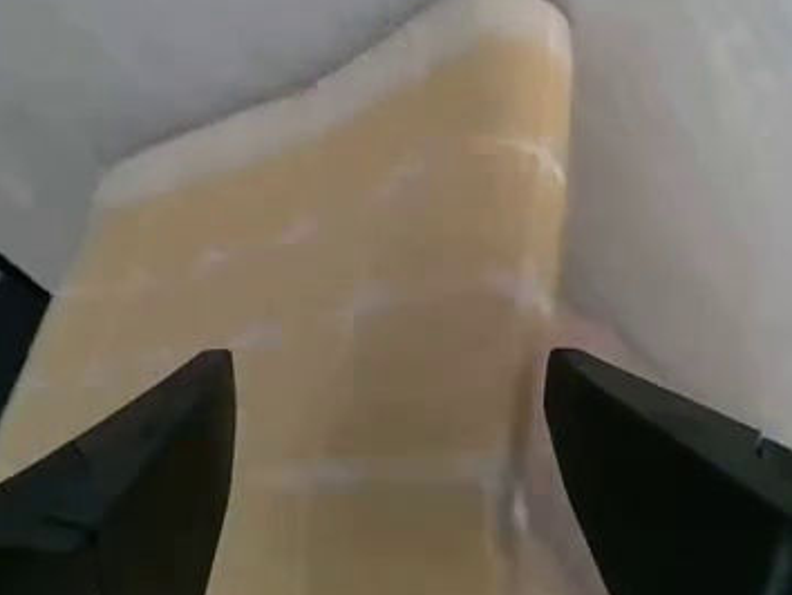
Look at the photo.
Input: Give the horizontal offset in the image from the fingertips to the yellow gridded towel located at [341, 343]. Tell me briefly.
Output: 9 millimeters to the left, more or less.
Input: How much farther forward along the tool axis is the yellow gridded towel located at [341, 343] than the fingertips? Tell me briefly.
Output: 45 millimeters from the fingertips.
